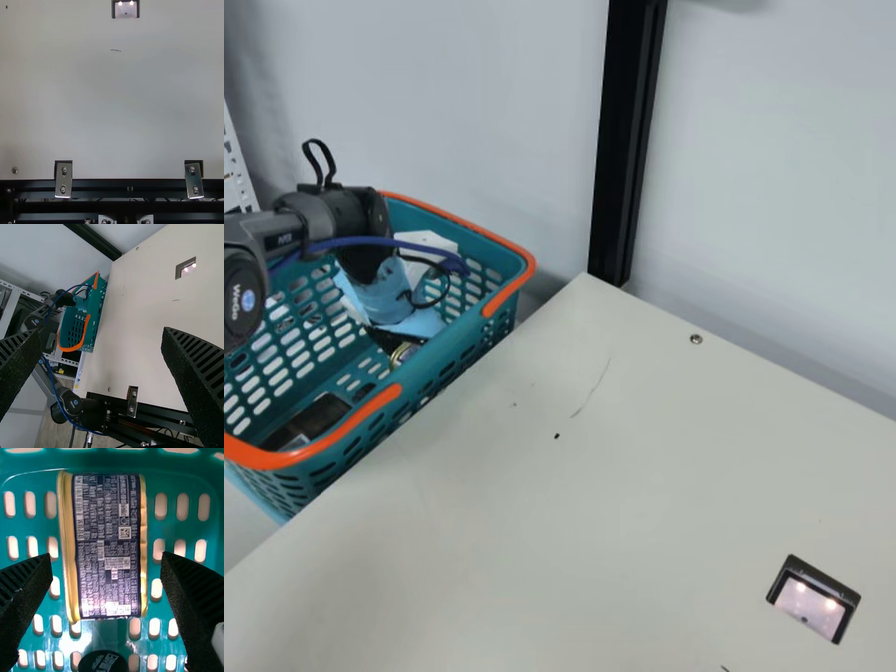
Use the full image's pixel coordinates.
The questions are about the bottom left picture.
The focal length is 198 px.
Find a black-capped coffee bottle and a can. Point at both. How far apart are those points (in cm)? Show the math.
Black-capped coffee bottle: pixel (103, 667), depth ≈ 14.9 cm
Can: pixel (109, 547), depth ≈ 11.5 cm
Gap across the image ≈ 8.9 cm
Depth gap = 14.9 - 11.5 = 3.4 cm
Straight-line distance = √(gap across the image² + depth gap²) = √(8.9² + 3.4²) = 9.5 cm
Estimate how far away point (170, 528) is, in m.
0.17
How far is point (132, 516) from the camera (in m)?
0.11
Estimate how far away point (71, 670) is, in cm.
19.4
